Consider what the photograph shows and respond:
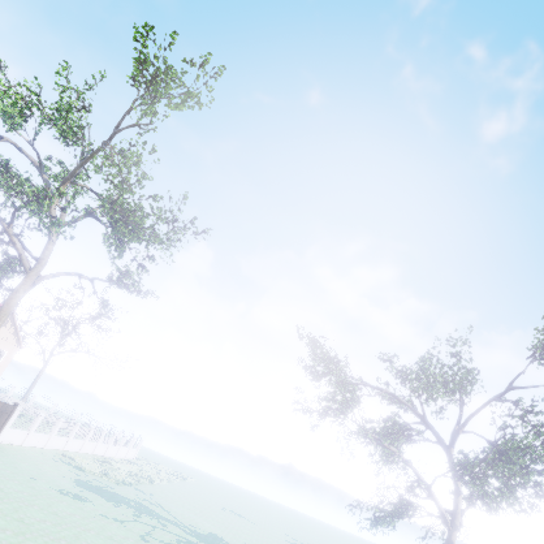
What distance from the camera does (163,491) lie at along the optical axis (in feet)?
121

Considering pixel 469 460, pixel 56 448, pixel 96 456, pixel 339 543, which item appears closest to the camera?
pixel 469 460

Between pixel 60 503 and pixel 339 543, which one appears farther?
pixel 339 543

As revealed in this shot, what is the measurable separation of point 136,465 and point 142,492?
57.2 feet

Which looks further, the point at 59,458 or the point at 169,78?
the point at 169,78

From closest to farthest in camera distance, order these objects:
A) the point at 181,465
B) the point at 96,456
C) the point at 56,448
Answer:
the point at 56,448, the point at 96,456, the point at 181,465

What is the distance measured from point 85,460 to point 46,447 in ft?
11.5

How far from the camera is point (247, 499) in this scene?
62.6 metres

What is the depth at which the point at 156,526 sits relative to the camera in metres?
21.8

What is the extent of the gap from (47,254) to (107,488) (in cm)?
2161

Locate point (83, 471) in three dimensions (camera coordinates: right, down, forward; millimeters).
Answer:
(-13347, 14547, 30521)

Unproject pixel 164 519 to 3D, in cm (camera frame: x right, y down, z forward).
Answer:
(-613, 1458, 2413)

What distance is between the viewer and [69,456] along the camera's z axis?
34.5 m

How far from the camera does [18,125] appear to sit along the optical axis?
3619 centimetres

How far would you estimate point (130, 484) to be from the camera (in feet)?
108

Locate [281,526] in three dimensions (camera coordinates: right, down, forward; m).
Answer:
(1.32, 28.91, 45.46)

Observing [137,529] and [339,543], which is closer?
[137,529]

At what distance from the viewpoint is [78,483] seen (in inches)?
1001

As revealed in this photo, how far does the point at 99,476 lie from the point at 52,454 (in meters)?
4.06

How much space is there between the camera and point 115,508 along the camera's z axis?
22.3 metres

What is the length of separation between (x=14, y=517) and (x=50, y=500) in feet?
13.9

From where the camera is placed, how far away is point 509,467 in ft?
56.1

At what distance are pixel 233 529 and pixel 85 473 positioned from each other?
467 inches
